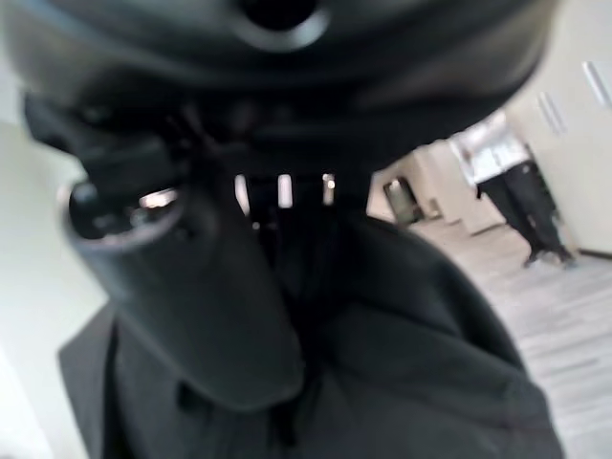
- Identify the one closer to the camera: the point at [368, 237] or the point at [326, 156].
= point at [326, 156]
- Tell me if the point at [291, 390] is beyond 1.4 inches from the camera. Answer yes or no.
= Yes
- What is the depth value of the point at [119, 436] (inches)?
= 3.6
